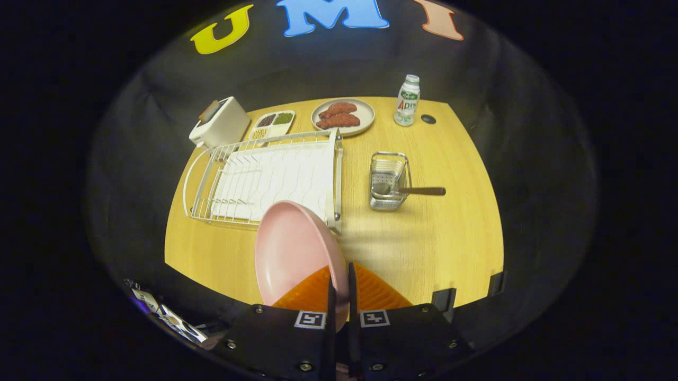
The real-world distance between the pale wooden table at 435,248 and the surface at 475,145 is approximately 73.7 centimeters.
From the camera, the pale wooden table at 435,248 is more distant than the dark-handled spoon at 410,190 by 4.1 centimeters.
As for the round pink plate at 294,254 and the small white bottle at 407,100, the farther away is the small white bottle.
The distance from the camera to the white toaster at 220,122 is 37.5 centimeters.
The image puts the surface at 205,128 at a depth of 33.7 centimeters.
When the surface at 262,290 and the surface at 290,124 are compared by camera distance, the farther is the surface at 290,124.
